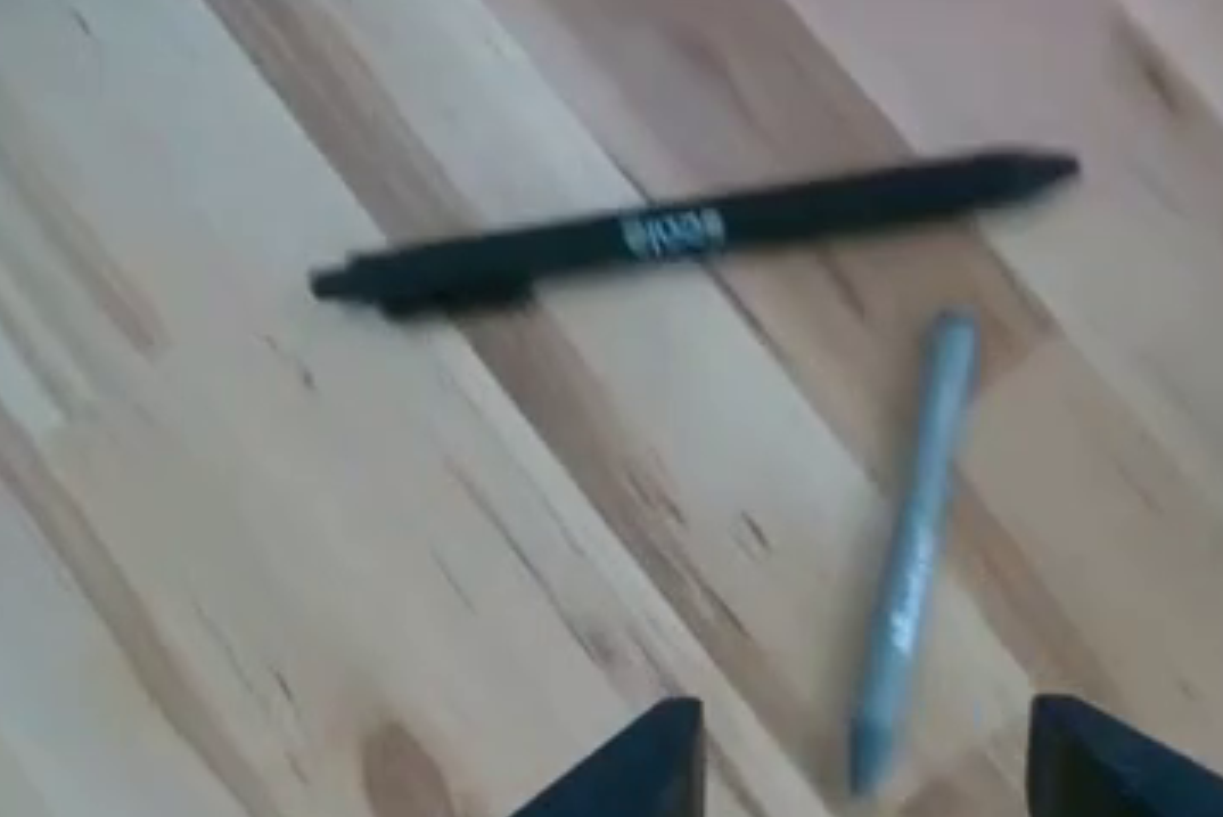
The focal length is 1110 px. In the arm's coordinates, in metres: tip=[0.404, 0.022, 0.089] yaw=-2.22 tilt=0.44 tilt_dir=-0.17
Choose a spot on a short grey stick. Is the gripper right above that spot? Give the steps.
Short grey stick: pixel (900, 552)
Going straight down, the gripper lands at: (947, 668)
Error right in the picture ≈ -0.008 m
Error up in the picture ≈ 0.022 m
Picture right, in the arm's axes = (cos(yaw), sin(yaw)) = (cos(-2.22), sin(-2.22)) = (-0.605, -0.797)
Picture up, in the arm's axes = (-sin(yaw), cos(yaw)) = (0.797, -0.605)
Move = error right × picture right + error up × picture up = -0.008 × (-0.605, -0.797) + 0.022 × (0.797, -0.605) = (0.022, -0.007) m
Goal = tip + move = (0.404, 0.022) + (0.022, -0.007) = (0.426, 0.015) m
Distance to move = √(0.022² + (-0.007)²) = 0.023 m
Lined up (within 0.02 m)? 0.023 ≥ 0.02, so no
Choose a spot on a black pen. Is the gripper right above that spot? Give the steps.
Black pen: pixel (691, 223)
Going straight down, the gripper lands at: (947, 668)
Error right in the picture ≈ -0.045 m
Error up in the picture ≈ 0.081 m
Picture right, in the arm's axes = (cos(yaw), sin(yaw)) = (cos(-2.22), sin(-2.22)) = (-0.605, -0.797)
Picture up, in the arm's axes = (-sin(yaw), cos(yaw)) = (0.797, -0.605)
Move = error right × picture right + error up × picture up = -0.045 × (-0.605, -0.797) + 0.081 × (0.797, -0.605) = (0.092, -0.013) m
Goal = tip + move = (0.404, 0.022) + (0.092, -0.013) = (0.496, 0.009) m
Distance to move = √(0.092² + (-0.013)²) = 0.093 m
Lined up (within 0.02 m)? 0.093 ≥ 0.02, so no
